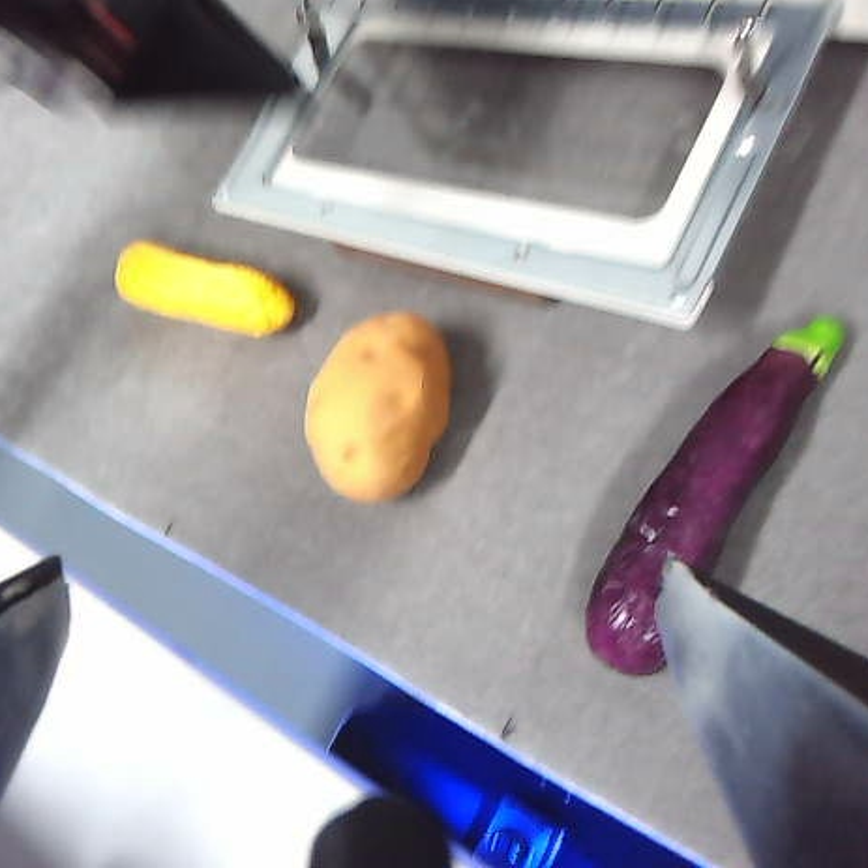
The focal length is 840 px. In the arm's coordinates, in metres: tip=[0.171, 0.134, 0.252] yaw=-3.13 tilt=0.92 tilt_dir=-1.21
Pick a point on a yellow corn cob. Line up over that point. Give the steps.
Yellow corn cob: pixel (167, 282)
Where the gripper would land: (616, 740)
Error right in the picture ~ -0.221 m
Error up in the picture ~ 0.258 m
Picture right, in the arm's axes = (cos(yaw), sin(yaw)) = (cos(-3.13), sin(-3.13)) = (-1.000, -0.012)
Picture up, in the arm's axes = (-sin(yaw), cos(yaw)) = (0.012, -1.000)
Move = error right * picture right + error up * picture up = -0.221 * (-1.000, -0.012) + 0.258 * (0.012, -1.000) = (0.224, -0.255) m
Goal = tip + move = (0.171, 0.134) + (0.224, -0.255) = (0.395, -0.121) m
Length of the move = sqrt(0.224**2 + (-0.255)**2) = 0.339 m
Lined up before the move (within 0.02 m)? 0.339 >= 0.02, so no
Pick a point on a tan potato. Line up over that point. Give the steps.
Tan potato: pixel (383, 381)
Where the gripper would land: (616, 740)
Error right in the picture ~ -0.074 m
Error up in the picture ~ 0.147 m
Picture right, in the arm's axes = (cos(yaw), sin(yaw)) = (cos(-3.13), sin(-3.13)) = (-1.000, -0.012)
Picture up, in the arm's axes = (-sin(yaw), cos(yaw)) = (0.012, -1.000)
Move = error right * picture right + error up * picture up = -0.074 * (-1.000, -0.012) + 0.147 * (0.012, -1.000) = (0.076, -0.146) m
Goal = tip + move = (0.171, 0.134) + (0.076, -0.146) = (0.247, -0.012) m
Length of the move = sqrt(0.076**2 + (-0.146)**2) = 0.165 m
Lined up before the move (within 0.02 m)? 0.165 >= 0.02, so no
